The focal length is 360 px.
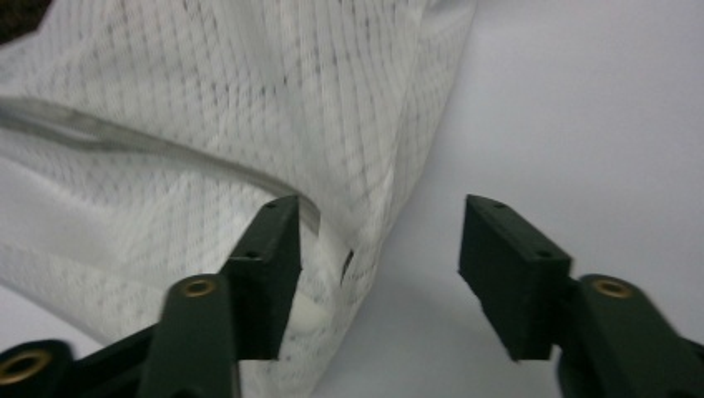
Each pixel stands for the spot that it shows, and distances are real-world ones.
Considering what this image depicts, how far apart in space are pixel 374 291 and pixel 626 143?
0.131 meters

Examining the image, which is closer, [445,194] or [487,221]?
[487,221]

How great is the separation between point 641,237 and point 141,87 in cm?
21.8

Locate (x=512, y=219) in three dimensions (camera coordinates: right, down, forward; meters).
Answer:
(0.038, 0.005, 0.084)

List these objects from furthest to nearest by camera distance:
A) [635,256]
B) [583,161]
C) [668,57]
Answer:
[668,57] → [583,161] → [635,256]

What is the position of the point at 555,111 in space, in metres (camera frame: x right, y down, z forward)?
(0.098, -0.042, 0.172)

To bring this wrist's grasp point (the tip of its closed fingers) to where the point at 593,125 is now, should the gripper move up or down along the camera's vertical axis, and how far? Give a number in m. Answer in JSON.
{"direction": "up", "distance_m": 0.040}

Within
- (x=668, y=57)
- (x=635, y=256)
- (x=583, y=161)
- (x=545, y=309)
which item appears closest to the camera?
(x=545, y=309)

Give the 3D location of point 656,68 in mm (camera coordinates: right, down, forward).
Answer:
(157, -67, 184)

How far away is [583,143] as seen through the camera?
6.27 inches

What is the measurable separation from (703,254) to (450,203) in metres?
0.088

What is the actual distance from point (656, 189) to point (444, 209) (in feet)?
0.278

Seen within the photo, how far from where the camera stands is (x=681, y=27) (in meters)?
0.202

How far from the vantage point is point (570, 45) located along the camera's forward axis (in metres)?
0.200

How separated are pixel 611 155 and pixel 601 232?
0.138 feet

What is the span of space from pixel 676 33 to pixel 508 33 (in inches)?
3.50

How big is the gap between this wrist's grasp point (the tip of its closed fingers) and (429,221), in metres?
0.036

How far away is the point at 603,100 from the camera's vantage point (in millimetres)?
174

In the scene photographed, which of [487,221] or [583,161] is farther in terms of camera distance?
[583,161]

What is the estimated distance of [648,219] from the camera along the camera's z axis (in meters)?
0.136

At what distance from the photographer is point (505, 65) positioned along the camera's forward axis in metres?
0.194

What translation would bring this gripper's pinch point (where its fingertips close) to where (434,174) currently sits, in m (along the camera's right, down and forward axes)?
(0.026, -0.017, 0.041)

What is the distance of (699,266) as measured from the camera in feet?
0.407

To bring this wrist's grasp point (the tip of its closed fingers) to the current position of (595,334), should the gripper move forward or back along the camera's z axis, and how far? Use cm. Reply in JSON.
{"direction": "back", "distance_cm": 5.5}

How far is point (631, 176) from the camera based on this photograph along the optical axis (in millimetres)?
147

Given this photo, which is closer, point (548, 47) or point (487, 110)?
point (487, 110)

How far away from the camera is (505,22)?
21.7 centimetres
